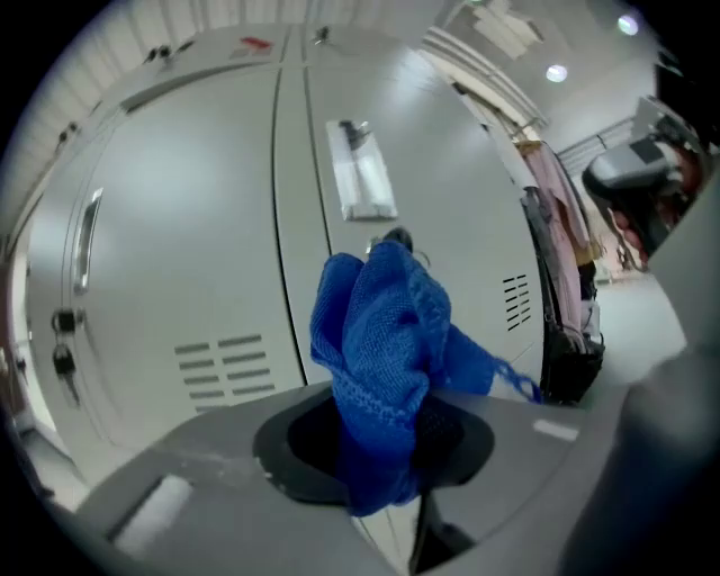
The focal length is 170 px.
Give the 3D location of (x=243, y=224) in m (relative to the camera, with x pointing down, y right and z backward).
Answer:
(-0.122, -0.215, -0.254)

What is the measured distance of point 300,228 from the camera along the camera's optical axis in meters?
0.281

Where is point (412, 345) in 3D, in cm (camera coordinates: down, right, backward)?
(2.3, 2.1, -7.1)

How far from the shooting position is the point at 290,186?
0.280 m

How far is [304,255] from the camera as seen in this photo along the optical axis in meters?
0.279

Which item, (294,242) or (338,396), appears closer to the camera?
(338,396)

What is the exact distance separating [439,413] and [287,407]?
0.065m

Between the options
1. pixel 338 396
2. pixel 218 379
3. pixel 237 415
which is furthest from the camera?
pixel 218 379

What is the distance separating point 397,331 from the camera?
7.6cm

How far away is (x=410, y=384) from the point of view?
0.066 metres

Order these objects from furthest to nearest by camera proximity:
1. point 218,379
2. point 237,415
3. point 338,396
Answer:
point 218,379 > point 338,396 > point 237,415

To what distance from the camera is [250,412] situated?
5.4 centimetres

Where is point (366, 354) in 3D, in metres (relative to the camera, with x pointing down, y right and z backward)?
(0.028, 0.001, -0.074)

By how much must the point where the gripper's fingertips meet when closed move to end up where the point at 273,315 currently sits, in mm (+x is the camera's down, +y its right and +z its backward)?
(-15, -157, -151)

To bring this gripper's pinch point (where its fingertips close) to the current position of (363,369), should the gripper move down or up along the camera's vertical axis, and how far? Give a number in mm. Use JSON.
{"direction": "up", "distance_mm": 19}

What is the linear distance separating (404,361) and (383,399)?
19 mm

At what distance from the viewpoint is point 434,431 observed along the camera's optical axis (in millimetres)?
61

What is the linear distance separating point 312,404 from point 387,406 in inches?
1.32

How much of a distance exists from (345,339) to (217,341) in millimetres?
287

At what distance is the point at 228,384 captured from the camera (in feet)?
0.757

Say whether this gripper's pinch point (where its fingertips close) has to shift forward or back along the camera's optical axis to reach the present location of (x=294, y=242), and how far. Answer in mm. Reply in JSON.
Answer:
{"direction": "forward", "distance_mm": 166}

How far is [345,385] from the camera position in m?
0.073

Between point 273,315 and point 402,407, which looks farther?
point 273,315

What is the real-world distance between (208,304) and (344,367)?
0.297 meters

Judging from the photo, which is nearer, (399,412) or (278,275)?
(399,412)

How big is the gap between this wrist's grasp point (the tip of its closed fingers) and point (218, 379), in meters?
0.305

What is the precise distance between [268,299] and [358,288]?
0.232m
